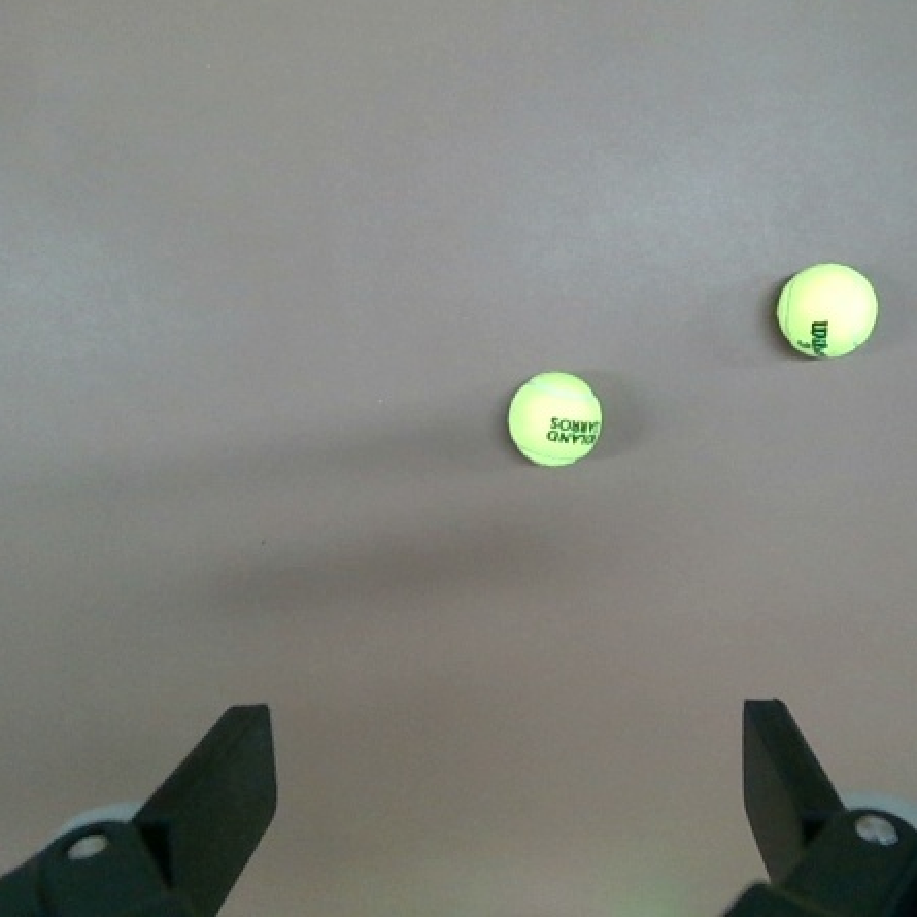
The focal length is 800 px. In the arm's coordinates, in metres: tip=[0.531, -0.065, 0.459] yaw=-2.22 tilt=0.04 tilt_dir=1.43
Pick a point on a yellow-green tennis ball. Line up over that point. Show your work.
Yellow-green tennis ball: at (553, 421)
Going straight down, the gripper lands at: (562, 431)
Error right in the picture: about -0.006 m
Error up in the picture: about 0.007 m
Picture right, in the arm's axes = (cos(yaw), sin(yaw)) = (cos(-2.22), sin(-2.22)) = (-0.605, -0.797)
Picture up, in the arm's axes = (-sin(yaw), cos(yaw)) = (0.797, -0.605)
Move = error right * picture right + error up * picture up = -0.006 * (-0.605, -0.797) + 0.007 * (0.797, -0.605) = (0.009, 0.001) m
Target = tip + move = (0.531, -0.065) + (0.009, 0.001) = (0.540, -0.064) m
Length of the move = sqrt(0.009^2 + 0.001^2) = 0.009 m
Lined up before the move (within 0.02 m)? 0.009 < 0.02, so yes
